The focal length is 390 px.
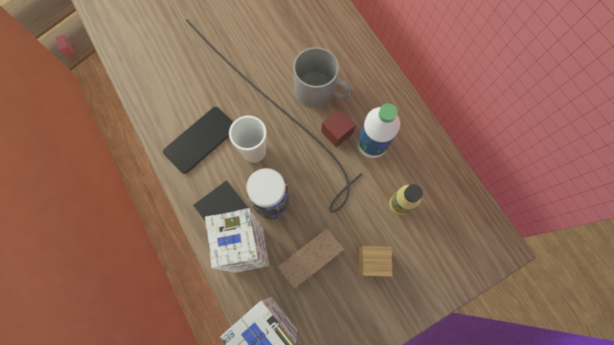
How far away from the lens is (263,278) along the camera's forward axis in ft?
2.370

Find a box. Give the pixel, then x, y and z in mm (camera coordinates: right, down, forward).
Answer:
(310,258), at (7, 156, 704)

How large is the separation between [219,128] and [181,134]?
7.6 cm

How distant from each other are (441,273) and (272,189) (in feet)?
1.182

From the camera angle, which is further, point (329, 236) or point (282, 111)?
point (282, 111)

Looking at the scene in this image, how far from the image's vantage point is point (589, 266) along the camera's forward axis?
1569 millimetres

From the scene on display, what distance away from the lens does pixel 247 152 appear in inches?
27.71

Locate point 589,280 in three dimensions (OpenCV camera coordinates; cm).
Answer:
(113.1, 43.3, 155.5)

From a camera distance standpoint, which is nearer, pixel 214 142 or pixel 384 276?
pixel 384 276

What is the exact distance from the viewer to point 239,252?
538mm

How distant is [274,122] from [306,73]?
13.2 centimetres

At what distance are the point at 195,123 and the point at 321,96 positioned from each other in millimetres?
263

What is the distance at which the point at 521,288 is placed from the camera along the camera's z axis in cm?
154.3

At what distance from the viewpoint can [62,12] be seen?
5.187ft

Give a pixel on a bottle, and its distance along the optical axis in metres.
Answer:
(378, 131), 0.679 metres

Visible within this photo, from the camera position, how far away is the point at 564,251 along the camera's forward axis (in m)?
1.585

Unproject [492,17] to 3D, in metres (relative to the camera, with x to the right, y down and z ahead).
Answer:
(0.366, -0.306, 0.763)

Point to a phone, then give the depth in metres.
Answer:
(199, 140), 0.788 metres

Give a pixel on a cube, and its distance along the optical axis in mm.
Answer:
(338, 128), 758 mm

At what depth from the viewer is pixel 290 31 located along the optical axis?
2.862ft
